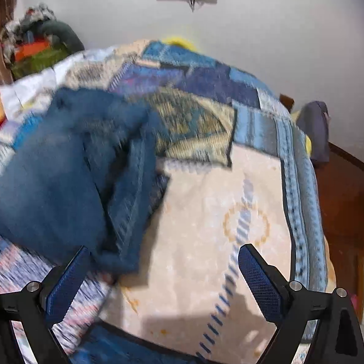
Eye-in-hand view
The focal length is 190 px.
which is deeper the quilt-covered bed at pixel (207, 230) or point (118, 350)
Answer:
quilt-covered bed at pixel (207, 230)
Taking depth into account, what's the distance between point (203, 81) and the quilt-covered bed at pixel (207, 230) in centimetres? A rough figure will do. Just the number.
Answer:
39
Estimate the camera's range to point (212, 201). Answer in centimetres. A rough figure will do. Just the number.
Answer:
22
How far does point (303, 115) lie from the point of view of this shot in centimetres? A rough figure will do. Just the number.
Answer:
114
